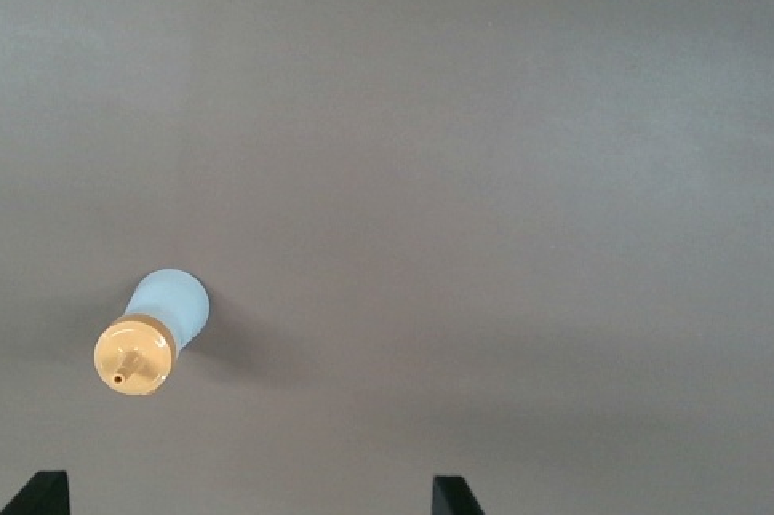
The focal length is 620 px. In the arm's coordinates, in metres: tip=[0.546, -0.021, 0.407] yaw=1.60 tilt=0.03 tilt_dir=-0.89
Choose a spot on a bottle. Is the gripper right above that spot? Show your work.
Bottle: pixel (138, 349)
Spot straight below the gripper: (291, 268)
Offset right in the image ≈ -0.100 m
Offset up in the image ≈ -0.030 m
Image right, in the arm's axes = (cos(yaw), sin(yaw)) = (cos(1.60), sin(1.60)) = (-0.029, 1.000)
Image up, in the arm's axes = (-sin(yaw), cos(yaw)) = (-1.000, -0.029)
Move = offset right × image right + offset up × image up = -0.100 × (-0.029, 1.000) + (-0.030) × (-1.000, -0.029) = (0.033, -0.099) m
Goal = tip + move = (0.546, -0.021) + (0.033, -0.099) = (0.579, -0.120) m
Length of the move = √(0.033² + (-0.099)²) = 0.104 m
Lined up (within 0.02 m)? 0.104 ≥ 0.02, so no
